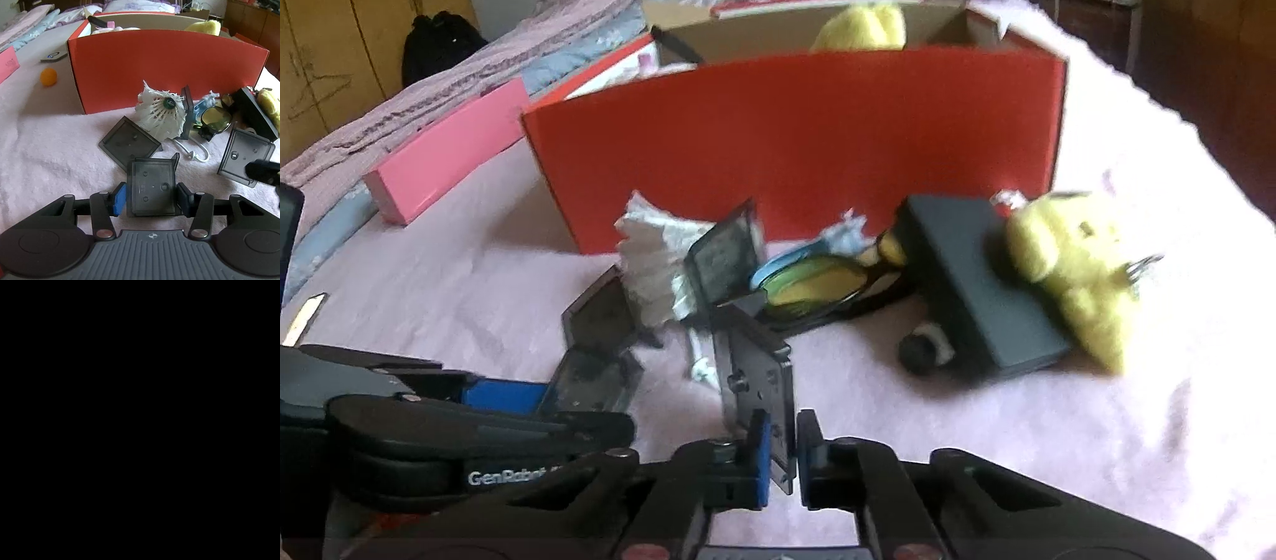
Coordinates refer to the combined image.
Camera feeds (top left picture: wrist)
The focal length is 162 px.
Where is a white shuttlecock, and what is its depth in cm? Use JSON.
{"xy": [162, 114], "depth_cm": 17.9}
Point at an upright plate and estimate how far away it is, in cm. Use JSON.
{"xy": [188, 111], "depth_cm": 17.6}
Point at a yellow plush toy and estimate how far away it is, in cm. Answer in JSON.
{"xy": [271, 108], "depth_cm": 20.4}
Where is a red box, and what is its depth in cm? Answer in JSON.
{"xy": [166, 71], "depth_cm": 20.7}
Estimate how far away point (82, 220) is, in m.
0.138
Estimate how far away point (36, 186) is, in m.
0.152
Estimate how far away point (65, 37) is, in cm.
55.5
